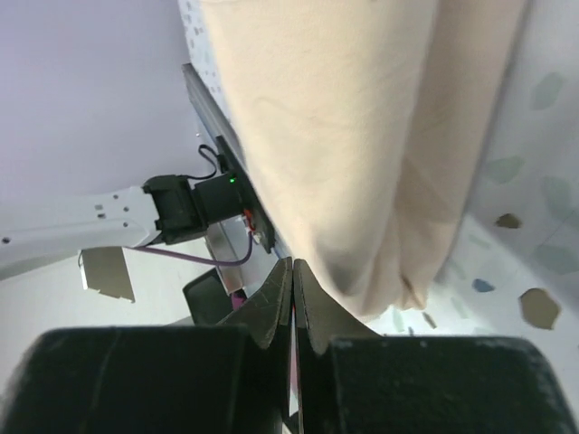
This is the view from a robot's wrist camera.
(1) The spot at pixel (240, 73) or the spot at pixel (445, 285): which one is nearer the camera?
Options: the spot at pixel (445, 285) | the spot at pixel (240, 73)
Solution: the spot at pixel (240, 73)
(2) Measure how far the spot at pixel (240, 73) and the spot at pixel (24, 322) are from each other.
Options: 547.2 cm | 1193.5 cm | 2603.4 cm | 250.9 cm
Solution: 250.9 cm
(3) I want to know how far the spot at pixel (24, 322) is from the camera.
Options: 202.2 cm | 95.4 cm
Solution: 202.2 cm
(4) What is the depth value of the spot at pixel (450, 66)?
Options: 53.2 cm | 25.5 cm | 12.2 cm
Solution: 12.2 cm
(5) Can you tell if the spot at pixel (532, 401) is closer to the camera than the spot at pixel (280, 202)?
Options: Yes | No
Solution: Yes
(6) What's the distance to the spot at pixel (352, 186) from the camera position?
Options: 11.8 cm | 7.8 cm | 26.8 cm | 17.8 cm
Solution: 11.8 cm
